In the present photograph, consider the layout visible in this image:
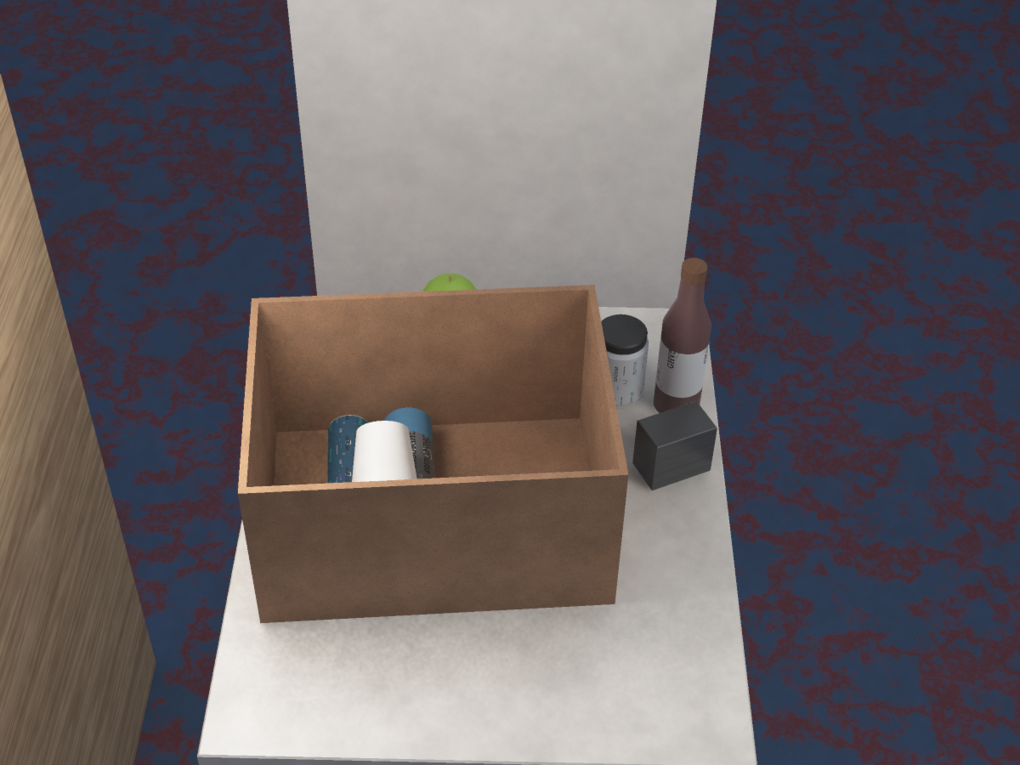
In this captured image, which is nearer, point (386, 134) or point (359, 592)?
point (359, 592)

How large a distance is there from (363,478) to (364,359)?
19.4 centimetres

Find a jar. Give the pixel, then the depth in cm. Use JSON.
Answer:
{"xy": [626, 355], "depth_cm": 185.4}

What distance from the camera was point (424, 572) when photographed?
162.3 cm

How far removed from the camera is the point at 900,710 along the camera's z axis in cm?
264.1

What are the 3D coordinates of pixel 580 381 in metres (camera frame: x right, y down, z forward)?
(0.088, -0.002, 1.848)

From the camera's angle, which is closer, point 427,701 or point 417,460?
point 427,701

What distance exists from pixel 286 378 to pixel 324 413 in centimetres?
7.5

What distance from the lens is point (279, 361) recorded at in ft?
5.858

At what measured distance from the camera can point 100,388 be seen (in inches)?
125.49

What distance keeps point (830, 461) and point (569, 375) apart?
4.498 ft

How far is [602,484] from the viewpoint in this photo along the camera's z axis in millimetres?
1544

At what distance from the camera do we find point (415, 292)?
1.734 m

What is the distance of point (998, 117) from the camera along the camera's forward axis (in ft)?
12.983

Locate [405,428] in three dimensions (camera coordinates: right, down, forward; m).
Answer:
(-0.120, 0.053, 1.696)

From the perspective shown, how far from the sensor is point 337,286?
2.465 metres

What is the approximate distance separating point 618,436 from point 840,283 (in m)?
2.022

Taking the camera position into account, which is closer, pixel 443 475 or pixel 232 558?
pixel 443 475
